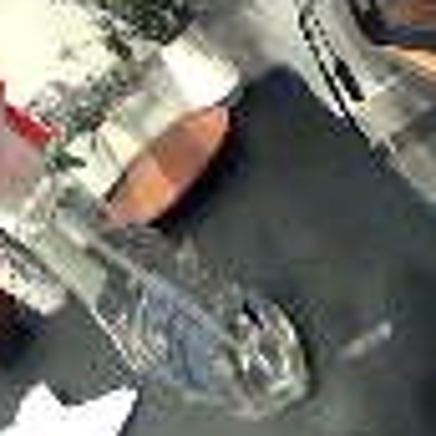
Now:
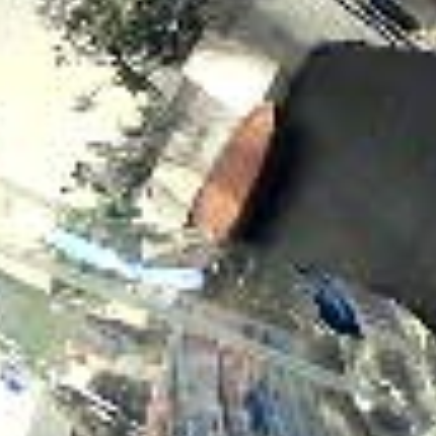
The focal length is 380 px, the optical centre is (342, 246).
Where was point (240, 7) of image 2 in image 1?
[229, 10]
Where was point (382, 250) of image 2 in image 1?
[276, 270]
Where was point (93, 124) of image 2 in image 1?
[64, 67]
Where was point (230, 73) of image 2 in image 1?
[197, 68]
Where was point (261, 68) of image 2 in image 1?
[224, 73]
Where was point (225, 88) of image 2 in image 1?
[188, 77]
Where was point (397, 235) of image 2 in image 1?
[291, 264]
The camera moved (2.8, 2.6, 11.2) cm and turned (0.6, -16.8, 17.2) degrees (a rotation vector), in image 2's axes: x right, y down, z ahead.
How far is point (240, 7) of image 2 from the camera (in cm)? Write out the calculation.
Match in image 1: (229, 10)
Lens distortion: too large to triangulate
Estimated depth ~ 58.2 cm
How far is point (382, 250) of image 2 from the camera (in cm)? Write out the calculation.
Match in image 1: (276, 270)
Lens distortion: small
Corrected for the turn = (276, 270) rotated by (-0.6, 16.8, -17.2) degrees = (397, 276)
Disparity in y = 276 - 250 = 26 px
Pixels from centre = 276 - 246 = 30 px
Depth = (focal length * move down - pixels from centre * move ahead) / disparity = (380 * 2.6 - 30 * 11.2) / 26 = (988 - 336) / 26 = 652 / 26 = 25.1 cm
